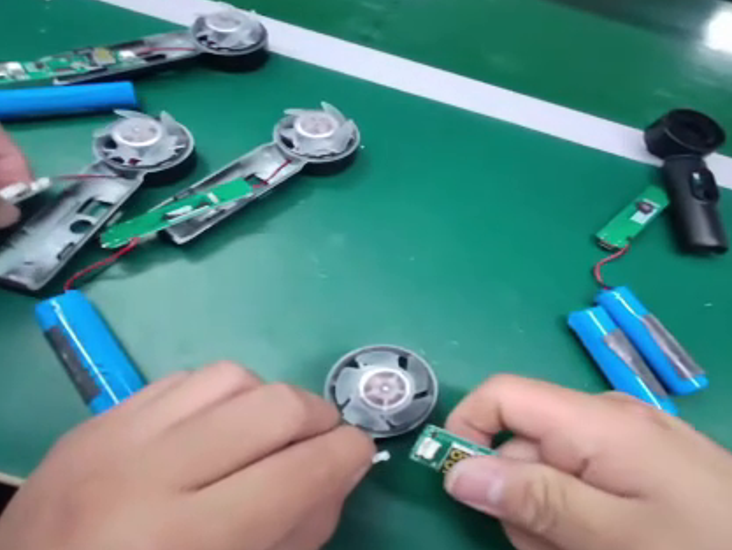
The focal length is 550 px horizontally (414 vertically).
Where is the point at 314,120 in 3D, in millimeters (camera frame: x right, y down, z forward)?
(-25, -102, 264)

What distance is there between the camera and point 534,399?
18.6cm

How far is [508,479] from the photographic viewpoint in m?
0.181

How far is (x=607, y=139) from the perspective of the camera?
0.321 m

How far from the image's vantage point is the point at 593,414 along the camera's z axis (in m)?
0.176

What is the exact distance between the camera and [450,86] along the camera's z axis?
329mm

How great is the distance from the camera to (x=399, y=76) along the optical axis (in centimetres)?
32.8

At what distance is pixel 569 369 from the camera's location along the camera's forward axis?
0.849ft

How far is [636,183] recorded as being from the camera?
12.24 inches

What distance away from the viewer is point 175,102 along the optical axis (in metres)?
0.300

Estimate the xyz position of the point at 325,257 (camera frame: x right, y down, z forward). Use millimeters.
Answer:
(-18, -13, 271)

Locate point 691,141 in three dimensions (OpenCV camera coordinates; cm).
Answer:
(20.1, -10.7, 30.7)
